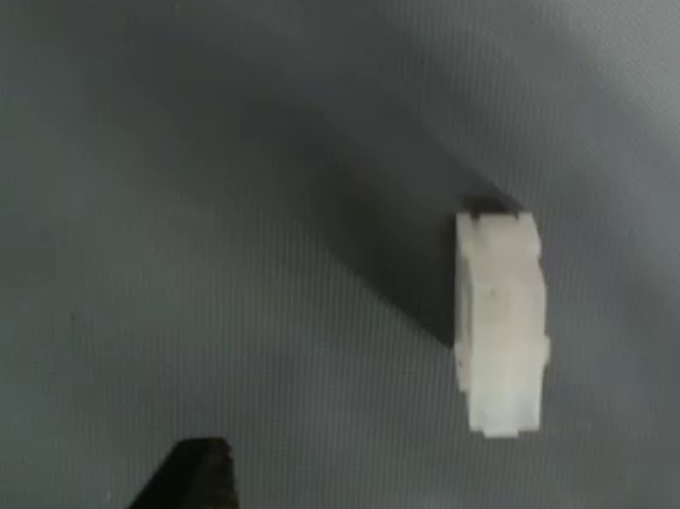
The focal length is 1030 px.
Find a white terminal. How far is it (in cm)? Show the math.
Pixel: (499, 319)
Endpoints: (501, 207), (501, 436)
Apparent span = 436 − 207 = 229 px
Real span ≈ 3.3 cm
Depth = focal length × real span ÷ apparent span = 1030 × 3.3 ÷ 229 = 14.8 cm
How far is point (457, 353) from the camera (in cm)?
15.7
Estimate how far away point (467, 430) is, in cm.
16.5
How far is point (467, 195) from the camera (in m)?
0.150
